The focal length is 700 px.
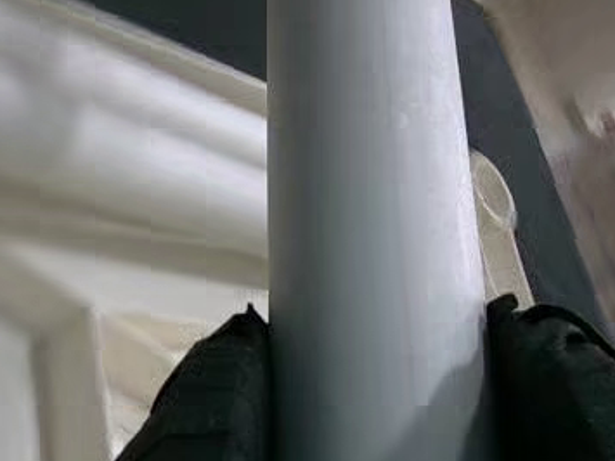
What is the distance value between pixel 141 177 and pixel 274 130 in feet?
0.47

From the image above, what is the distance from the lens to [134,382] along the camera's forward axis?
234mm

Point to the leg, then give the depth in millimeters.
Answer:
[369,200], 92 millimeters

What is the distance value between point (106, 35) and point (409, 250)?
212 mm

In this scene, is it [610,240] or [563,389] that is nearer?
[563,389]

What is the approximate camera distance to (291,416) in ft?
0.28

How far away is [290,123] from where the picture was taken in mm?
103

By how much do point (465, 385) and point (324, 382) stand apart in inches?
0.66

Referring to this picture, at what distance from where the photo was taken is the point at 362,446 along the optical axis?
80 millimetres

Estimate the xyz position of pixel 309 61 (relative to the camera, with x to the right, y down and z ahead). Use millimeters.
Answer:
(0, -25, 104)

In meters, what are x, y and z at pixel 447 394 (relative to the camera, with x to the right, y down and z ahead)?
(0.017, 0.019, 0.082)

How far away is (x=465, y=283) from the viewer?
9.1cm

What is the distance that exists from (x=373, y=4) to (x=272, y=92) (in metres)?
0.02

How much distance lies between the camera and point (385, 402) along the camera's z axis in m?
0.08

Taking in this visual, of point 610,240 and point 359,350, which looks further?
point 610,240

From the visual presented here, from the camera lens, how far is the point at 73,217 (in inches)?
9.07

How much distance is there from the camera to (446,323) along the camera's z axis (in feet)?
0.28

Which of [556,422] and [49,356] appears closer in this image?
[556,422]
